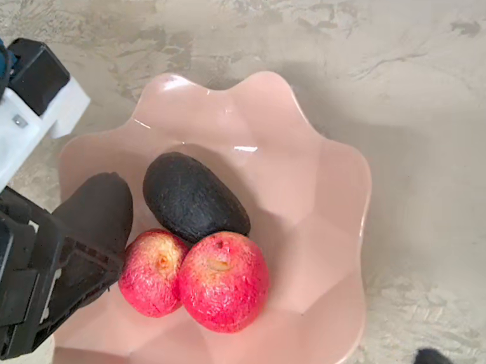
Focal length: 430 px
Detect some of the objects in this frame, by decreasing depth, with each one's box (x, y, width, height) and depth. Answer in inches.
- black avocado: [143, 152, 108, 93]; 12.5 in
- red apple: [118, 229, 69, 89]; 11.8 in
- red apple: [177, 232, 93, 101]; 10.8 in

